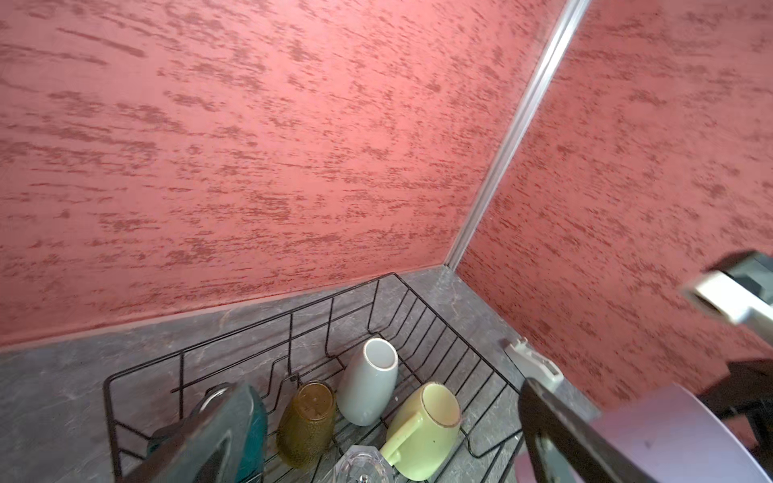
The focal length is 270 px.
The gap between the jaw tips and the cream mug near (422, 433) is about 31 cm.
